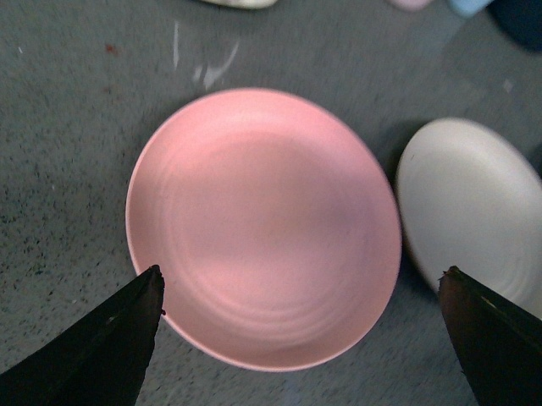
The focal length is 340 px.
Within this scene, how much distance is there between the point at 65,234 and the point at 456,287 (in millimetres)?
239

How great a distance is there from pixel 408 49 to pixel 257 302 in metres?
0.389

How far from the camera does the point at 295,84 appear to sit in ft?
1.164

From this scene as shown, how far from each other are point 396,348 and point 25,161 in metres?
0.324

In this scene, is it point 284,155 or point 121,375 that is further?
point 284,155

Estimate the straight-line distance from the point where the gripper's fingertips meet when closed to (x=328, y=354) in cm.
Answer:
16.1

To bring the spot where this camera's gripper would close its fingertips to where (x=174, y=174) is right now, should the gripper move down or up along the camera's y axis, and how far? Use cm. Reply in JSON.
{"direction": "up", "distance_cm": 4.8}

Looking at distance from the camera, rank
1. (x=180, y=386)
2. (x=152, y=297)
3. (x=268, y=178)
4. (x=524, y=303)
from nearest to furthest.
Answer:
(x=152, y=297)
(x=180, y=386)
(x=268, y=178)
(x=524, y=303)

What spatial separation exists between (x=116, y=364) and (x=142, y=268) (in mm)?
154

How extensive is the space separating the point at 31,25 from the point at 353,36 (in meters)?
0.335

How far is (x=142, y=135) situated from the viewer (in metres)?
0.277

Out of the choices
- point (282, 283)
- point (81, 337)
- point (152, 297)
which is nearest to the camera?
point (81, 337)

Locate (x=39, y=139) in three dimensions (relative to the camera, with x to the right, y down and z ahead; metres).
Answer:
(-0.172, -0.051, 0.248)

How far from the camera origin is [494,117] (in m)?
0.454

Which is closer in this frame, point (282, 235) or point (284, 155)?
point (282, 235)

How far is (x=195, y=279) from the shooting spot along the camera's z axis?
24.9cm

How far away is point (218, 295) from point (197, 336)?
1.48 inches

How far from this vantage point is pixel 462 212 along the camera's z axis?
0.363m

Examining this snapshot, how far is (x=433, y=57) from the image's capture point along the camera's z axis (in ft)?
1.502

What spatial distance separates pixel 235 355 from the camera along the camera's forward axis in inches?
8.70

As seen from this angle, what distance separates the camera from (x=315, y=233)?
0.296 metres

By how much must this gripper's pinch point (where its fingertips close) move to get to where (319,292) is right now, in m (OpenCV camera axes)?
(0.031, 0.047, 0.174)

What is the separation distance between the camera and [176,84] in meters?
0.306

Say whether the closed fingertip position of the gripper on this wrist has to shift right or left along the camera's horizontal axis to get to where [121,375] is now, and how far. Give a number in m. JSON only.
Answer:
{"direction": "left", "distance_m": 0.043}

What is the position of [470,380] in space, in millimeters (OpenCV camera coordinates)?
(54, 46, 90)

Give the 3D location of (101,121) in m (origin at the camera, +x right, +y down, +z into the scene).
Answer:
(-0.136, -0.070, 0.269)

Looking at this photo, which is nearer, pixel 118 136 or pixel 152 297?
pixel 152 297
